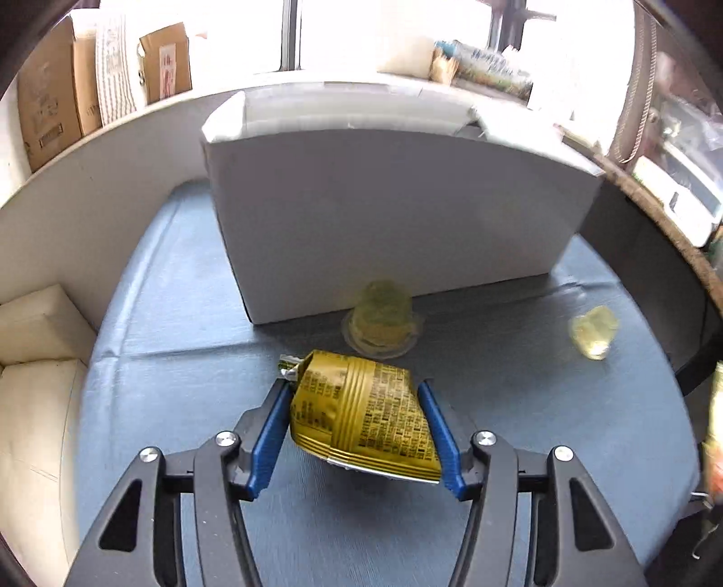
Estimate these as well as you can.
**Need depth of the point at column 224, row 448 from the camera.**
about 6.9 cm

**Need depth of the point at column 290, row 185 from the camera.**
about 10.7 cm

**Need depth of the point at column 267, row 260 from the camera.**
about 13.5 cm

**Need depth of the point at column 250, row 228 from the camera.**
about 11.7 cm

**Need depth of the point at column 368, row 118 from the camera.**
about 25.6 cm

